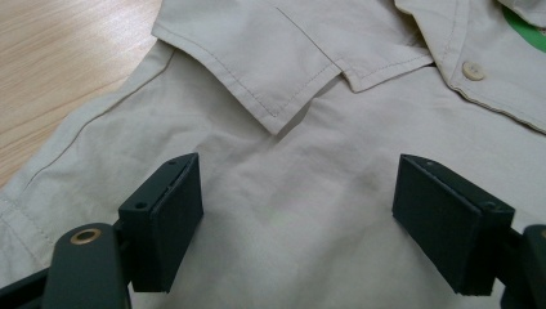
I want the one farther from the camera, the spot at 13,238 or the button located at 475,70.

the button located at 475,70

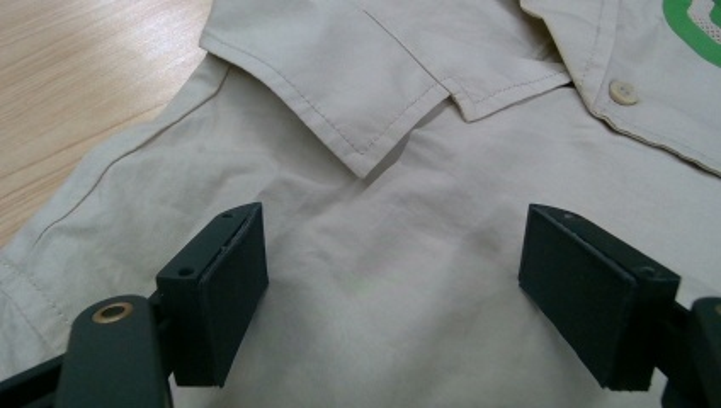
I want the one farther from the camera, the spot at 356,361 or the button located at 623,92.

the button located at 623,92

